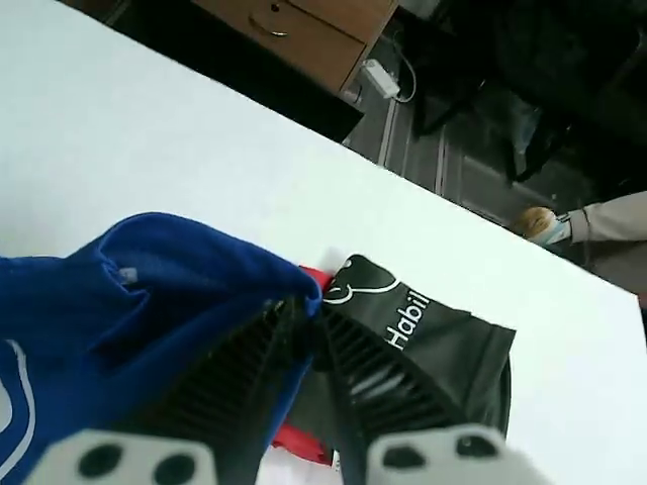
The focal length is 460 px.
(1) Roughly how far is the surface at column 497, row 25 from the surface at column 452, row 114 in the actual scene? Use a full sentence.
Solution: From the surface at column 497, row 25 to the surface at column 452, row 114 it is 36.6 cm.
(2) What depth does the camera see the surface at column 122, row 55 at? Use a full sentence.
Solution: From the lens, the surface at column 122, row 55 is about 43.4 cm away.
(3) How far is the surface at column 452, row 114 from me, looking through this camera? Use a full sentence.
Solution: The surface at column 452, row 114 is at a depth of 186.0 cm.
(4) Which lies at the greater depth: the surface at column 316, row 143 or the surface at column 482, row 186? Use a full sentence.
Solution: From the camera's viewpoint, the farther of the surface at column 316, row 143 and the surface at column 482, row 186 is the surface at column 482, row 186.
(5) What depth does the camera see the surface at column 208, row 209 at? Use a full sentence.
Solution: The surface at column 208, row 209 lies at roughly 38.9 cm from the camera.
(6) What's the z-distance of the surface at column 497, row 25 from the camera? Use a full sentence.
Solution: The surface at column 497, row 25 has a depth from the camera of 158.9 cm.
